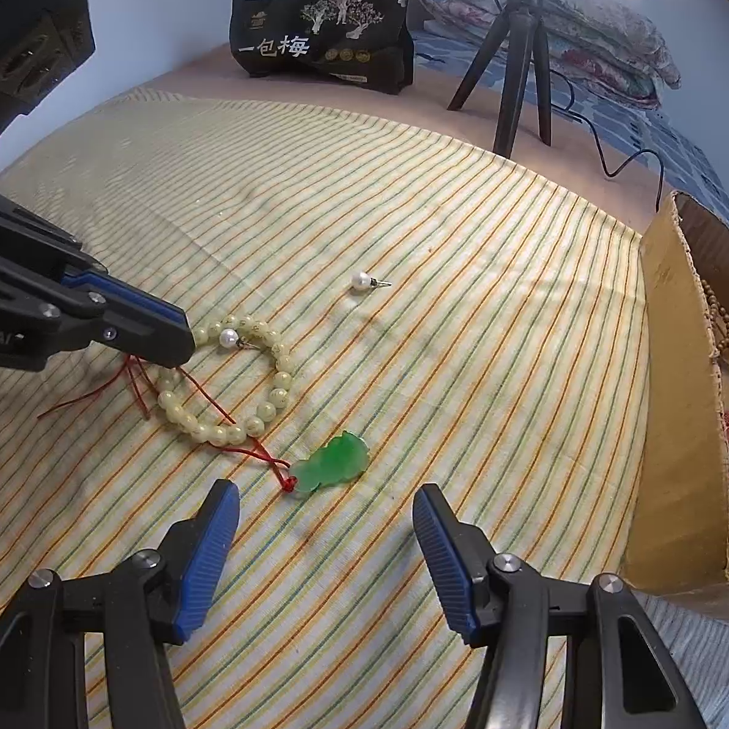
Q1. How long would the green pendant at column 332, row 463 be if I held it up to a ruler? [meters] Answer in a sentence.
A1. The span of the green pendant at column 332, row 463 along its longest direction is 0.032 meters.

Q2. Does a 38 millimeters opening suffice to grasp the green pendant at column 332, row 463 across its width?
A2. Yes

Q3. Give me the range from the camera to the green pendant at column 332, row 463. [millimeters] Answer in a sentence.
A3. From the lens, the green pendant at column 332, row 463 is about 136 millimeters away.

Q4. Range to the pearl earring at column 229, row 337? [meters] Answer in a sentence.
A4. The pearl earring at column 229, row 337 has a depth from the camera of 0.161 meters.

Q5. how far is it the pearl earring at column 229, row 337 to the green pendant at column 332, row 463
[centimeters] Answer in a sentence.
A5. The segment joining the pearl earring at column 229, row 337 and the green pendant at column 332, row 463 has a length of 7.1 centimeters.

